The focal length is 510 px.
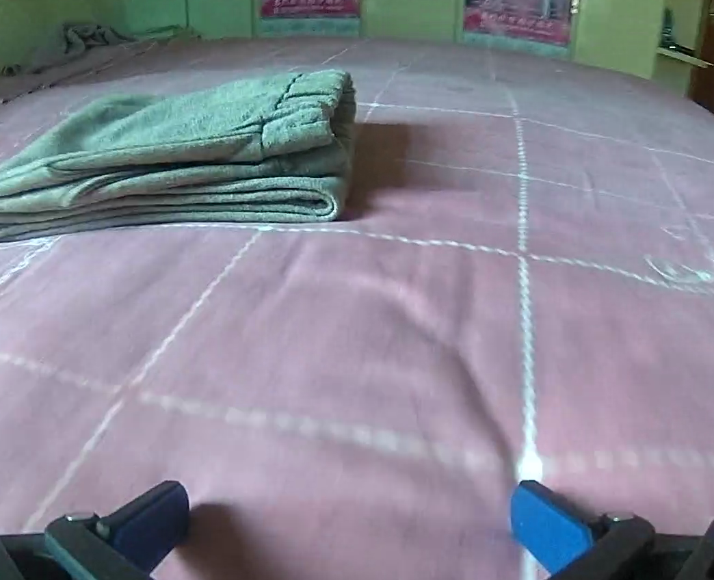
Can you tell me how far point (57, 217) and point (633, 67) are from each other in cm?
213.1

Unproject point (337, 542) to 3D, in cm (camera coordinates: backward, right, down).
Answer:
(-13.6, -0.6, 7.4)

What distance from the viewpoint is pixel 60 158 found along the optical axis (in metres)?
0.30

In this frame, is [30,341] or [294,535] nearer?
[294,535]

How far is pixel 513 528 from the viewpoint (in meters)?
0.13

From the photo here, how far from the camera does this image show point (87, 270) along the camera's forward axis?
0.27m

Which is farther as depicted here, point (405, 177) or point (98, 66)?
point (98, 66)

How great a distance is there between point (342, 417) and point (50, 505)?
0.368 feet

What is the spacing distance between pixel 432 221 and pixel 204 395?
186 mm

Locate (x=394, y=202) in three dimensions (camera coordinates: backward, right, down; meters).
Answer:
(-0.340, 0.025, -0.060)

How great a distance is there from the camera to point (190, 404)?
0.603ft

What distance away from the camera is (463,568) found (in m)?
0.13

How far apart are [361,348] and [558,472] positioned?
0.10m

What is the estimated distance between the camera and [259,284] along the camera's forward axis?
0.832 ft

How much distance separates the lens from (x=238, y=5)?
6.109 feet

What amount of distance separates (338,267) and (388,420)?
11.0 centimetres

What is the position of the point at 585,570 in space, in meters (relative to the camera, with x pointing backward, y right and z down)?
(-0.066, 0.037, 0.044)

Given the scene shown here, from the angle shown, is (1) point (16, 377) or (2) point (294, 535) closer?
(2) point (294, 535)

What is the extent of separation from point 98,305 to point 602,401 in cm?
24.4

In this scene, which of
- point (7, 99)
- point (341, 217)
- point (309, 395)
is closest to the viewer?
point (309, 395)

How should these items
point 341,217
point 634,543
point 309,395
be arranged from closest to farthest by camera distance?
point 634,543
point 309,395
point 341,217

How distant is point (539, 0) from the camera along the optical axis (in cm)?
166.6

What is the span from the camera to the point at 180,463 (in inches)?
6.29
